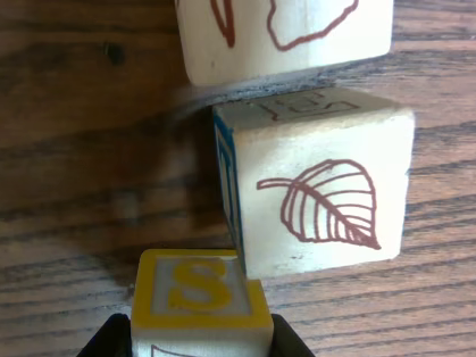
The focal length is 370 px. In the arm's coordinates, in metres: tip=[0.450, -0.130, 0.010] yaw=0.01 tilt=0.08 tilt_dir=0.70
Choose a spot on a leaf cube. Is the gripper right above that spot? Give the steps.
Leaf cube: pixel (322, 194)
Where the gripper would land: (183, 335)
Offset right in the picture ≈ 0.023 m
Offset up in the picture ≈ 0.045 m
Picture right, in the arm's axes = (cos(yaw), sin(yaw)) = (cos(0.01), sin(0.01)) = (1.000, 0.010)
Picture up, in the arm's axes = (-sin(yaw), cos(yaw)) = (-0.010, 1.000)
Move = offset right × picture right + offset up × picture up = 0.023 × (1.000, 0.010) + 0.045 × (-0.010, 1.000) = (0.023, 0.045) m
Goal = tip + move = (0.450, -0.130) + (0.023, 0.045) = (0.473, -0.085) m
Distance to move = √(0.023² + 0.045²) = 0.051 m
Lined up (within 0.02 m)? 0.051 ≥ 0.02, so no
